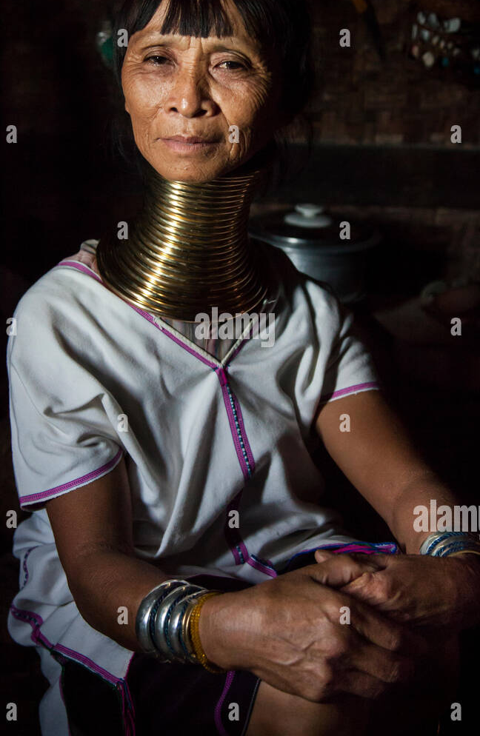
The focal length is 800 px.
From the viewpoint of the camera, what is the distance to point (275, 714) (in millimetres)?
1397

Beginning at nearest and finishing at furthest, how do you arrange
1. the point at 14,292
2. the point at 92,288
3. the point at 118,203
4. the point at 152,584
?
the point at 152,584, the point at 92,288, the point at 14,292, the point at 118,203

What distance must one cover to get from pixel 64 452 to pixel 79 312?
275 mm

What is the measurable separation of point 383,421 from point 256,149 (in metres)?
0.65

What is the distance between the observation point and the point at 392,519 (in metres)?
1.68

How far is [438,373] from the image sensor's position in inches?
124

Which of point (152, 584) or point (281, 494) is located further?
point (281, 494)

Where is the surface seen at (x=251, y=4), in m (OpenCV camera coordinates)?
(0.02, -0.65, 1.43)

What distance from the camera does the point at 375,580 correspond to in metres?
1.35

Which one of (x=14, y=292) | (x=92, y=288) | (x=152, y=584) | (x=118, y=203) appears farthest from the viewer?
(x=118, y=203)

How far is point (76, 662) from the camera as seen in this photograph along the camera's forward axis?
1559mm

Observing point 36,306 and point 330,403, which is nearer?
point 36,306

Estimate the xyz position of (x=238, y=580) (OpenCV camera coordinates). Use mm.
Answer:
(-2, 430, 1622)

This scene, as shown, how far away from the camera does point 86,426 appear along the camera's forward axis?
4.84 ft

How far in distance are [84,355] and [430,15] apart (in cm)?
219

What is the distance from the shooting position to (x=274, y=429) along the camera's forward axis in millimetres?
1693

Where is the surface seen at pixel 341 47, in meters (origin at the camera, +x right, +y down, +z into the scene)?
(0.44, -1.38, 3.45)

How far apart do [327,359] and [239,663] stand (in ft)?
2.35

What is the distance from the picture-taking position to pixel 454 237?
12.8 ft

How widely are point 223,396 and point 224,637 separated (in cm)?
52

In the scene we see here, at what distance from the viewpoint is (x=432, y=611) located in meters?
1.40

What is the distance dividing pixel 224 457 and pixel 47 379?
401 mm
